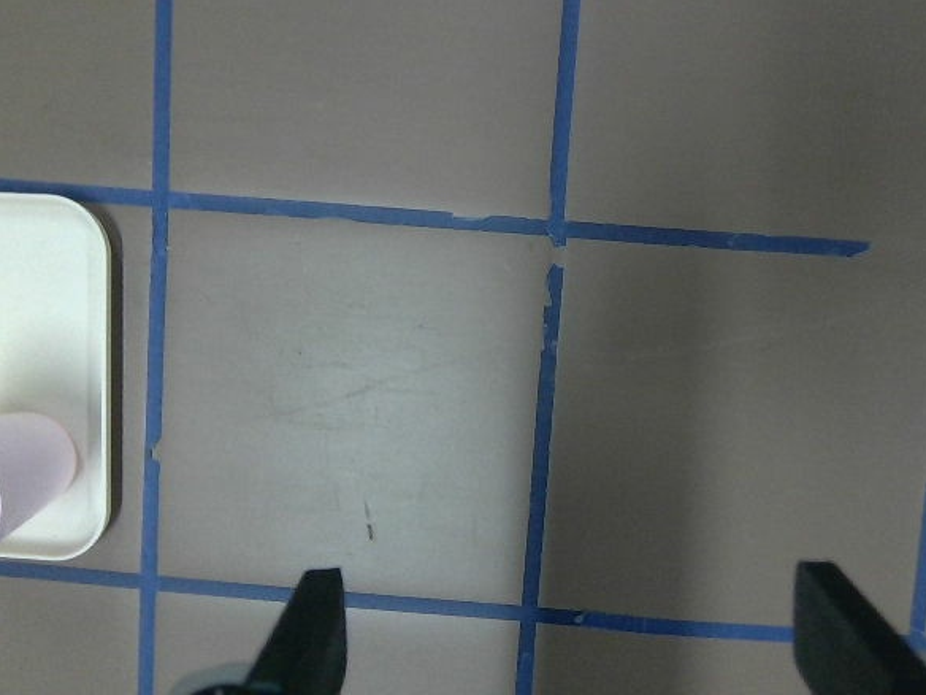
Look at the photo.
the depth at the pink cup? 417 millimetres
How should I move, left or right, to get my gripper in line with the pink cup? Left
